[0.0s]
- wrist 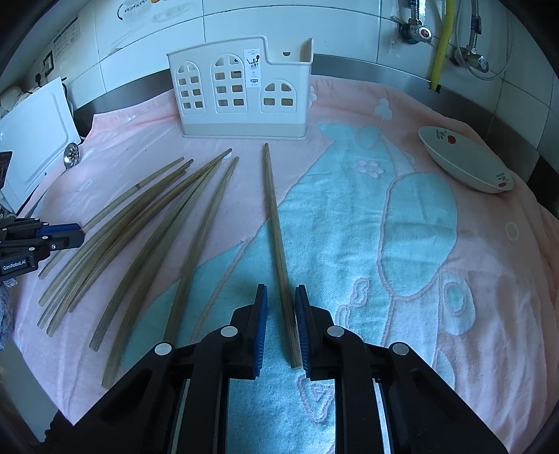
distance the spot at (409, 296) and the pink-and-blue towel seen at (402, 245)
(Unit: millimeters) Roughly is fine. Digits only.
44
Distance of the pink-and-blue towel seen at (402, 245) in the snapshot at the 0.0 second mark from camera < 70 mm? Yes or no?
no
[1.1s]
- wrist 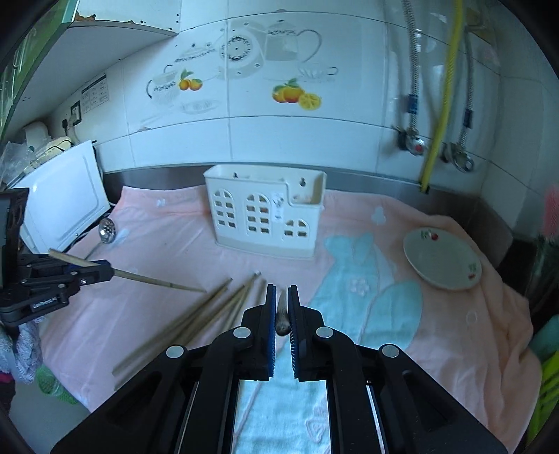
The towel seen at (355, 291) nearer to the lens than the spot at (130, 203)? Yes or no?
yes
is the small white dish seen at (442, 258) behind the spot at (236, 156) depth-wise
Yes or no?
no
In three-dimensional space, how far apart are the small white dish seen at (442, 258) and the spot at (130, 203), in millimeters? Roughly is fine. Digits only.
819
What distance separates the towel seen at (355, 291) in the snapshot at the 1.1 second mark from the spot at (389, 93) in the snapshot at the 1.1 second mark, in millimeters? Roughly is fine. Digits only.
392
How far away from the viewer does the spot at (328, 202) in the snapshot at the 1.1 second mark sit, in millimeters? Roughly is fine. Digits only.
450
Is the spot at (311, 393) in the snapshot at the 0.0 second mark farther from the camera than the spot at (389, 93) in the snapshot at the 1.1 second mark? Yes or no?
no
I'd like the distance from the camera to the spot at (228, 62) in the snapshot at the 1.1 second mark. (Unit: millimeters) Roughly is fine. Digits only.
333
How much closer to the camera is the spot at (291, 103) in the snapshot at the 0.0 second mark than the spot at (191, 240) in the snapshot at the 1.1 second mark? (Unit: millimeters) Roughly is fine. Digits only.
188
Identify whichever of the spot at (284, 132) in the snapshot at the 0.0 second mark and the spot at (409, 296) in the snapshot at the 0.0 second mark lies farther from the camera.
spot at (284, 132) in the snapshot at the 0.0 second mark
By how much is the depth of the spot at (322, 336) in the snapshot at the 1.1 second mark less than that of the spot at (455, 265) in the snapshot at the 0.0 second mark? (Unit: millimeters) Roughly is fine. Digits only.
58
